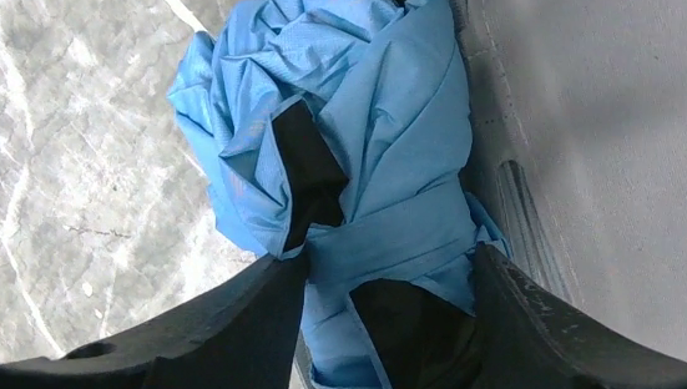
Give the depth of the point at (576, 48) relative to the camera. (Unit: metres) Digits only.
0.175

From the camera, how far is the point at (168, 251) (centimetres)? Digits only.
21.0

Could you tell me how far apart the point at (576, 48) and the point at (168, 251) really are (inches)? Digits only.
6.5

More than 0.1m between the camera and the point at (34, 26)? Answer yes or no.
Yes

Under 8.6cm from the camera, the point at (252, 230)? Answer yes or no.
No

